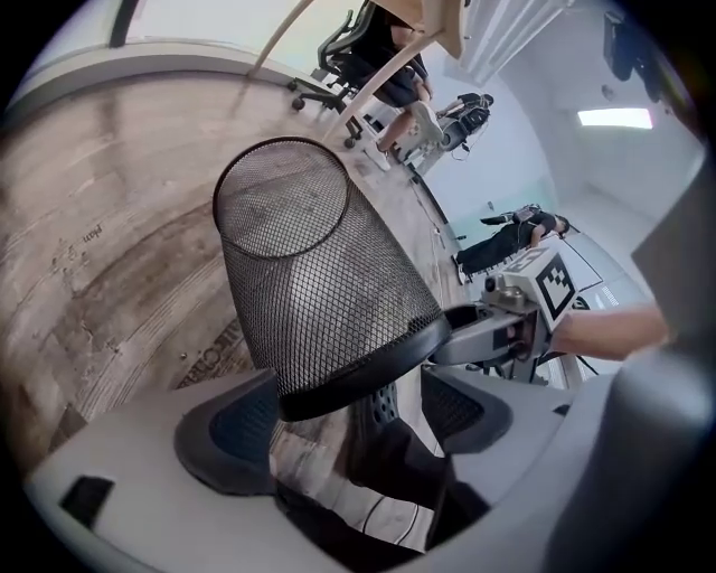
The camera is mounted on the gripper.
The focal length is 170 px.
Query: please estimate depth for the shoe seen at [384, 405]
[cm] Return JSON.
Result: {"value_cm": 31.5}
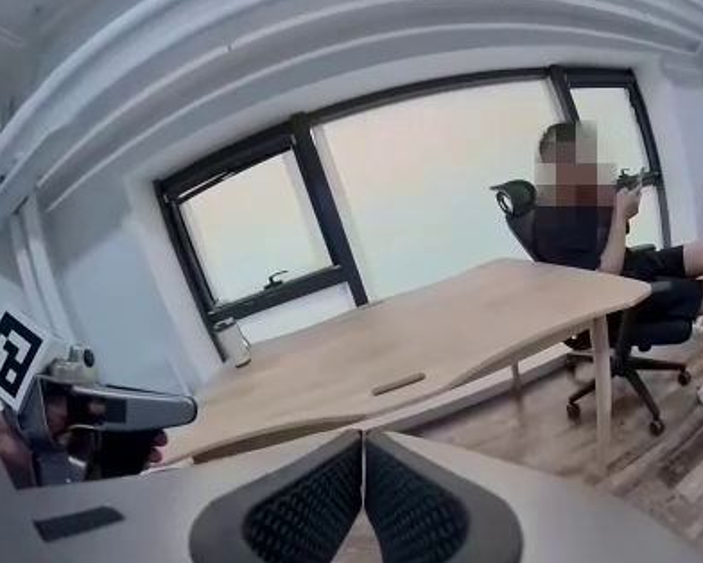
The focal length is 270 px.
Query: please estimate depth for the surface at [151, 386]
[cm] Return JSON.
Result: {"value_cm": 117.8}
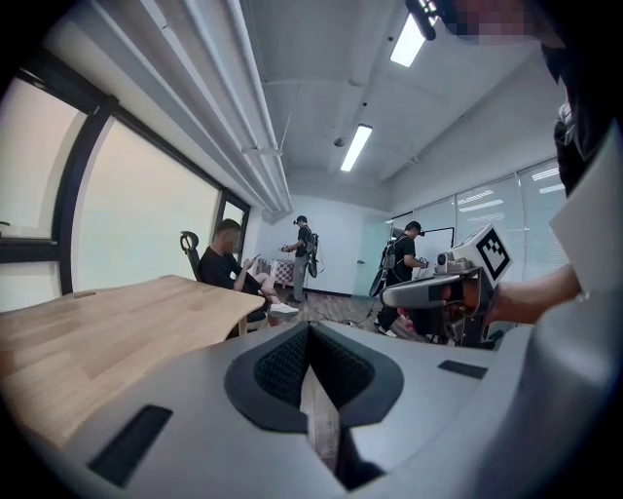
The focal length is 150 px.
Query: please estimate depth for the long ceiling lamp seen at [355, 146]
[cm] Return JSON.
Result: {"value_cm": 196.2}
